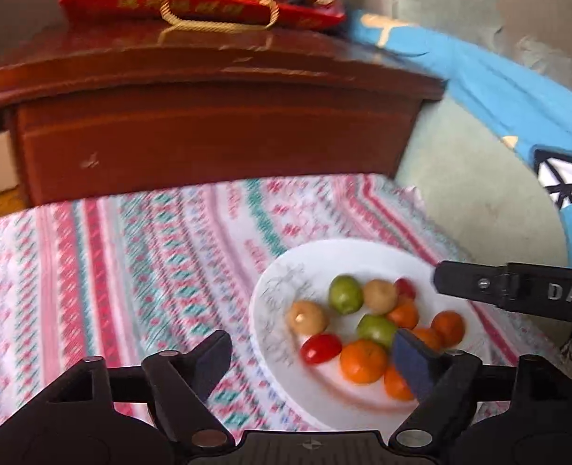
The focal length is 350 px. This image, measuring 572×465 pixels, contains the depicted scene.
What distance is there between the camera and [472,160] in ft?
1.216

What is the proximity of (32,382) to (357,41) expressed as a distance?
0.591 m

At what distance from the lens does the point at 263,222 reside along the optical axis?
34.9 cm

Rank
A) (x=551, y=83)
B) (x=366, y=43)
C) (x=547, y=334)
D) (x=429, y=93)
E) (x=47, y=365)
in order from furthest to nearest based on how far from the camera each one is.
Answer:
(x=366, y=43) → (x=429, y=93) → (x=547, y=334) → (x=551, y=83) → (x=47, y=365)

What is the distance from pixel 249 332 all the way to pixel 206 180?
16.1cm

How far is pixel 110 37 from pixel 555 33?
140.5cm

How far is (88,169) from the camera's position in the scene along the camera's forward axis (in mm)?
268

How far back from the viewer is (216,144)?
0.315 m

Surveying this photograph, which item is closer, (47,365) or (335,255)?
(47,365)

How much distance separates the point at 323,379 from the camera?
0.223 metres

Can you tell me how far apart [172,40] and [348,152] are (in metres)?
0.236

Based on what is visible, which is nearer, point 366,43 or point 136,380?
point 136,380

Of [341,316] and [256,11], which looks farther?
[256,11]

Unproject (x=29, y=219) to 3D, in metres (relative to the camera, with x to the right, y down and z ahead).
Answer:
(-0.232, -0.015, 0.252)

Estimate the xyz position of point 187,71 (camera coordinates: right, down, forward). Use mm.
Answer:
(-78, -125, 245)

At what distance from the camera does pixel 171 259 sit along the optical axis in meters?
0.285

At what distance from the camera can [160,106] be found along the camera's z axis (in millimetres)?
264

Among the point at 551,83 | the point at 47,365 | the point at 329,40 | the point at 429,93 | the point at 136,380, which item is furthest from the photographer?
the point at 329,40

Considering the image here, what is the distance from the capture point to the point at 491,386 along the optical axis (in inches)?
3.03

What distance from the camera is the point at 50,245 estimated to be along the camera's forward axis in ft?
0.858

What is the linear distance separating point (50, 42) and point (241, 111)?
214 millimetres

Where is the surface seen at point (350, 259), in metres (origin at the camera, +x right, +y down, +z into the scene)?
(0.060, 0.025, 0.321)
